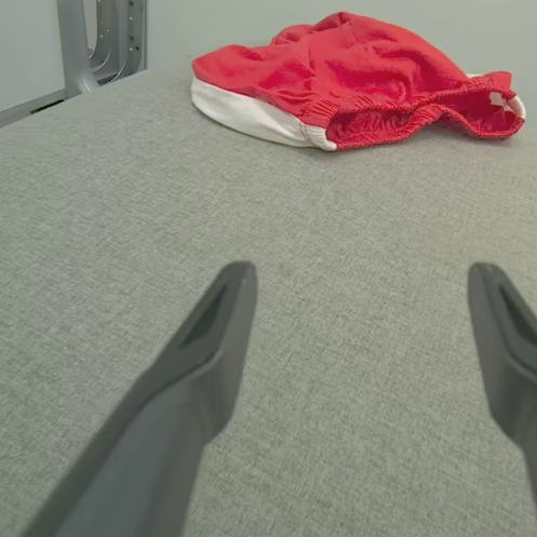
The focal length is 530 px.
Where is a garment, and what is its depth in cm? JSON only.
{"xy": [319, 82], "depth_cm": 35.8}
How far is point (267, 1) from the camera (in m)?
0.776
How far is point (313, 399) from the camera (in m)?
0.205
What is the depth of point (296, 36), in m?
0.464
